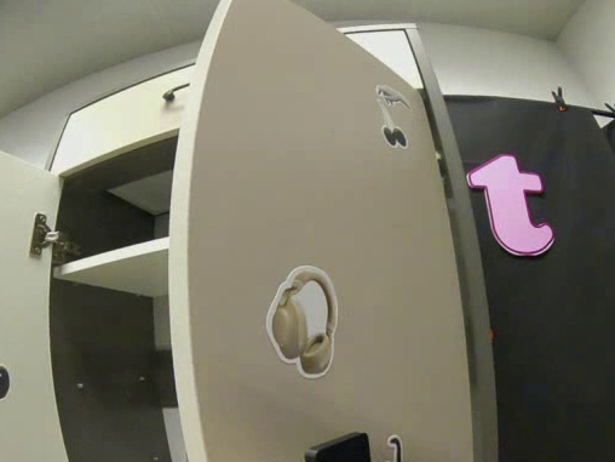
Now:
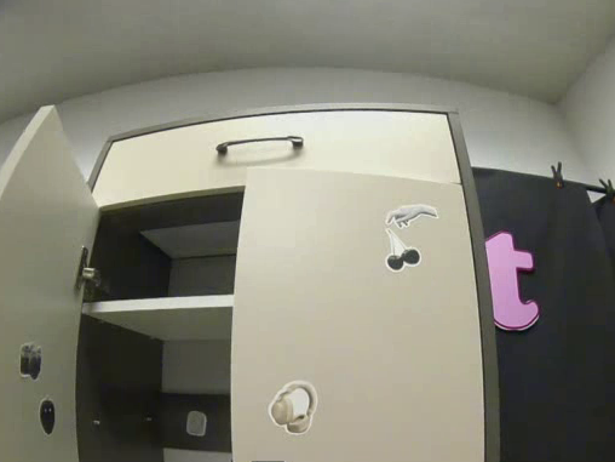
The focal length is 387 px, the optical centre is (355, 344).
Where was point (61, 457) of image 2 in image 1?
[27, 423]
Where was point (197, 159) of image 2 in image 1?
[147, 110]
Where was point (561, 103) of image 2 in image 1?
[559, 39]
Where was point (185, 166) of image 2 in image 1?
[136, 119]
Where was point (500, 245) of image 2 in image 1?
[504, 168]
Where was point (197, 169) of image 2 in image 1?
[147, 119]
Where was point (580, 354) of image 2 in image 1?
[602, 284]
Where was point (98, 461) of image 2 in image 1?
[84, 426]
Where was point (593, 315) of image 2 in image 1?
[613, 242]
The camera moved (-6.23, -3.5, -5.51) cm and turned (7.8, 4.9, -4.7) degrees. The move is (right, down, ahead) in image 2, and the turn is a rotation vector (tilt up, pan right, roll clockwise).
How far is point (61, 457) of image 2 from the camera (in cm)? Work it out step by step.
In image 1: (27, 423)
Lens distortion: too large to triangulate
Depth by eye ≈ 34.1 cm
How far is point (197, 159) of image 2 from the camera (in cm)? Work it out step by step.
In image 1: (147, 110)
Lens distortion: too large to triangulate
Depth by eye ≈ 44.0 cm
